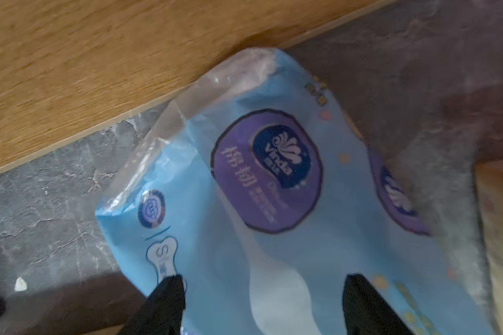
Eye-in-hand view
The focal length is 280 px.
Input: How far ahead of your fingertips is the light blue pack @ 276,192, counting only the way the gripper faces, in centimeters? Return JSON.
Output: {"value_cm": 1.9}
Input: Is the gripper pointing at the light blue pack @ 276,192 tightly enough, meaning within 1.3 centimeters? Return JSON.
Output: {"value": false}
